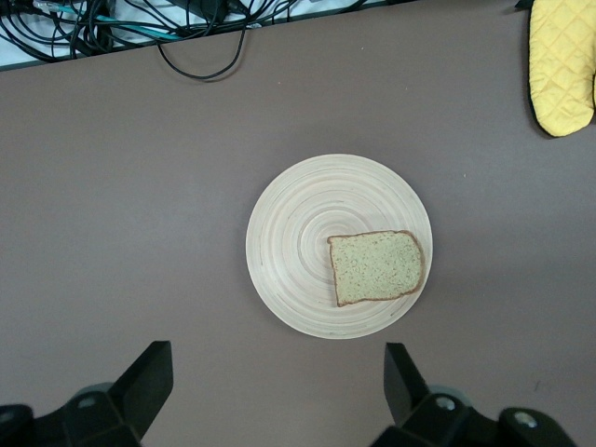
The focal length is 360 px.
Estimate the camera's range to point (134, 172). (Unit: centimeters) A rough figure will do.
The camera is 65 cm from point (134, 172).
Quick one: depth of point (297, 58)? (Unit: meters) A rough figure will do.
Looks like 0.63 m.
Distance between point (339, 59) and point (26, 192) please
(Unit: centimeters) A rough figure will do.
Around 62 cm.
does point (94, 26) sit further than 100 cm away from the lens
No.
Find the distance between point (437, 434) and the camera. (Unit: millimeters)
Maybe 89 mm.
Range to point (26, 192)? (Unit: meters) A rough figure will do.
0.66 m or so.
